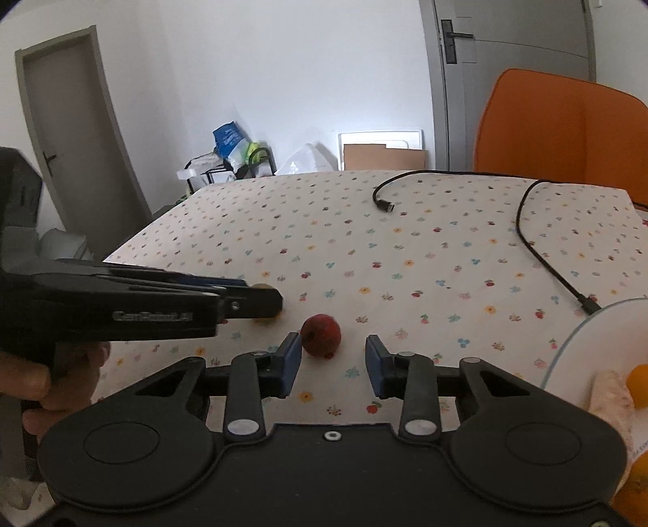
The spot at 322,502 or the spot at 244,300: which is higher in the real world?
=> The spot at 322,502
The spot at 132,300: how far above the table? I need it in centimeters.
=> Approx. 8.8cm
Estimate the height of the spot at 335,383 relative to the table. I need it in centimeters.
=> Approx. 0.0cm
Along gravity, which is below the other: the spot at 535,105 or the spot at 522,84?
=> The spot at 535,105
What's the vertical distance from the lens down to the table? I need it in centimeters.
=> Approx. 14.1cm
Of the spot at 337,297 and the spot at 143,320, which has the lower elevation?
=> The spot at 337,297
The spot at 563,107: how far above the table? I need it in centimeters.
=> Approx. 7.9cm
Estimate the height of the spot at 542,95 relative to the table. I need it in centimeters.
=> Approx. 9.7cm
